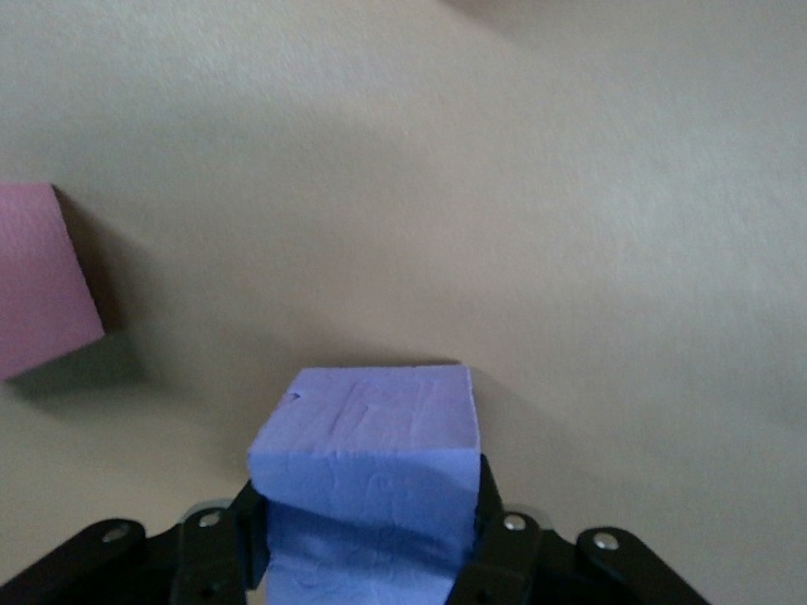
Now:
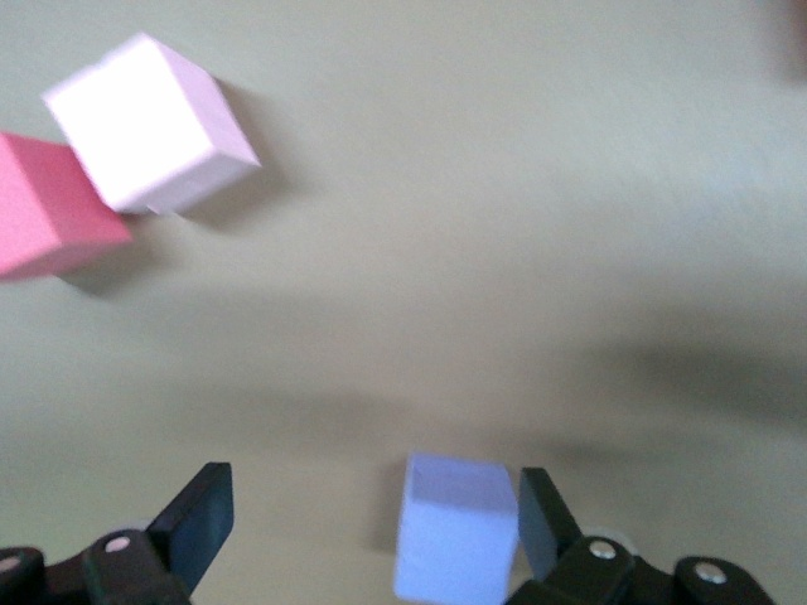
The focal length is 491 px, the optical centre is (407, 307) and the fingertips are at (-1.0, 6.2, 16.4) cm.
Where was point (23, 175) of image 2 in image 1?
out of view
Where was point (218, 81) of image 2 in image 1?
[55, 189]
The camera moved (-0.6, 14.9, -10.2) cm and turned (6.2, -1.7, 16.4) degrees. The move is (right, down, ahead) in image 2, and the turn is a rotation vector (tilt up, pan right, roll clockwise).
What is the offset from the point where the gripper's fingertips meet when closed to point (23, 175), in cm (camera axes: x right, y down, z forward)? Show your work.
In image 1: out of view, so can't triangulate
Depth ≈ 24.0 cm
Right of the camera ≈ -19.0 cm
Down from the camera ≈ -6.5 cm
Offset = (right, down, depth) − fingertips = (-19.0, -6.5, 24.0) − (-1.0, 6.2, 16.4) = (-18.0, -12.7, 7.6) cm
Between the fingers? no
